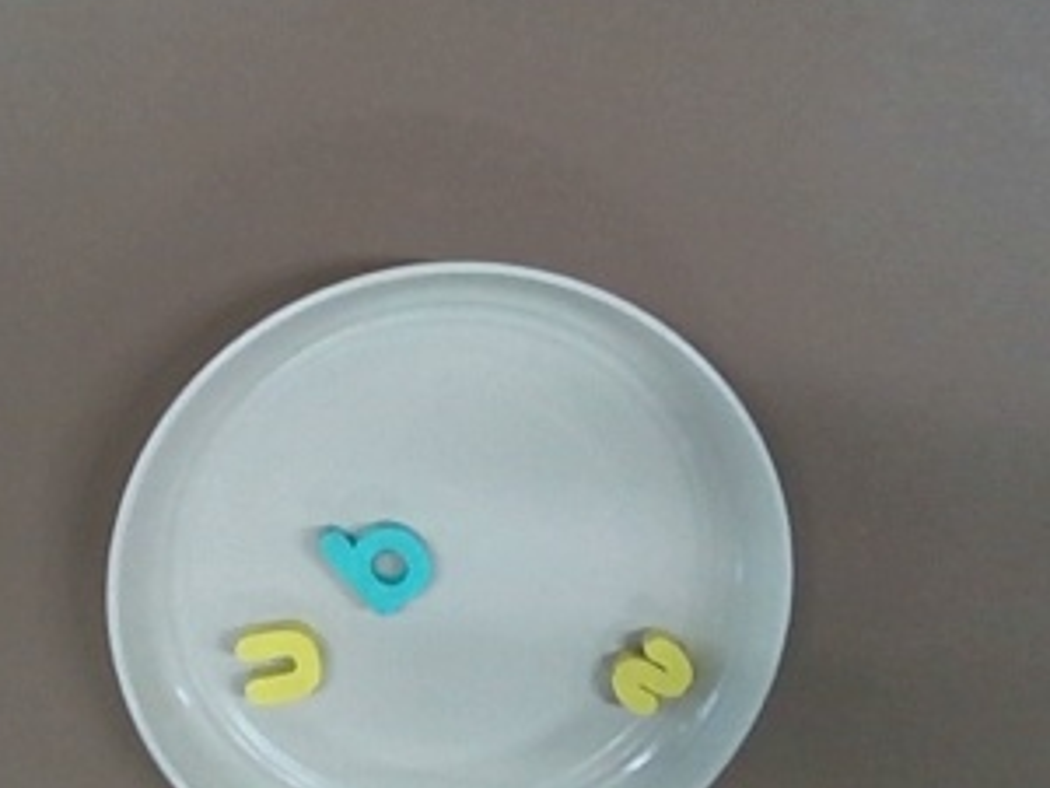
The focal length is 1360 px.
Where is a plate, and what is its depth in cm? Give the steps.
Position in the image: (579, 478)
Edge pixels: (110, 584), (789, 584)
Size in pixels = 789 - 110 = 679 px
True size: about 19.7 cm
Depth = focal length * true size / size in pixels = 1360 * 19.7 / 679 = 39.5 cm
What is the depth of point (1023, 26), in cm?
38.7
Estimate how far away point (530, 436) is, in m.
0.399
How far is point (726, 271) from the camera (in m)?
0.398
